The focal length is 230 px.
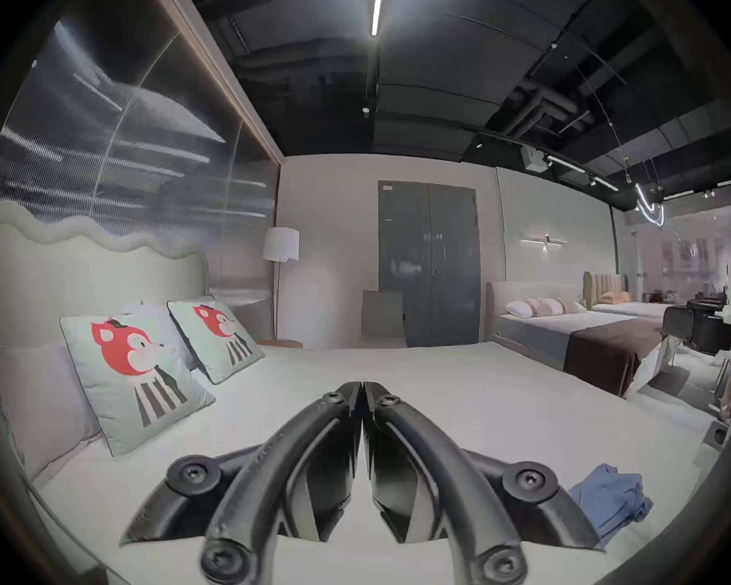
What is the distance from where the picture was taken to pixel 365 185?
2.879 metres

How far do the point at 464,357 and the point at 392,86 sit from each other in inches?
92.42

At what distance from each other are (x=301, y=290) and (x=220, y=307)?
181.8 cm

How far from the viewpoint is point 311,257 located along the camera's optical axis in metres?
2.851

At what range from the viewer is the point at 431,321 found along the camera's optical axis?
2.981 metres

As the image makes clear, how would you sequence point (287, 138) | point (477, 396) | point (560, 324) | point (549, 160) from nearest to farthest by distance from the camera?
point (477, 396) → point (560, 324) → point (549, 160) → point (287, 138)

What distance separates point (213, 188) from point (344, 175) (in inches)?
73.77

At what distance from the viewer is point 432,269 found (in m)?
2.954

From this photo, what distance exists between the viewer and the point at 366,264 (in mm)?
2901

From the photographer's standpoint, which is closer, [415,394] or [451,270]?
[415,394]

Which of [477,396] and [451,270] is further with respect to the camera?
[451,270]

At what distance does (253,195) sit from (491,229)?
317.5cm

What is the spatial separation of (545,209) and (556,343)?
105.02 inches

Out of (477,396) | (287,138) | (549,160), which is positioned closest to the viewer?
(477,396)

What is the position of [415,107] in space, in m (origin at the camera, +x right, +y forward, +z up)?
(0.525, 1.877, 1.959)

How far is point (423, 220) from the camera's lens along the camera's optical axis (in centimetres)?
292.9

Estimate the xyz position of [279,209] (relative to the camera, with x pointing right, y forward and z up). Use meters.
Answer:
(-1.159, 2.829, 1.117)

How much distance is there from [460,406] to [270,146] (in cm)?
310.5

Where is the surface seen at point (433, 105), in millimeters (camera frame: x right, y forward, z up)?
(702, 1801, 1948)

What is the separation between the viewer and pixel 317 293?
285.6cm

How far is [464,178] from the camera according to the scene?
293.8 centimetres

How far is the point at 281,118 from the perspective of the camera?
9.169 ft

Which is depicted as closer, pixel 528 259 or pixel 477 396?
pixel 477 396
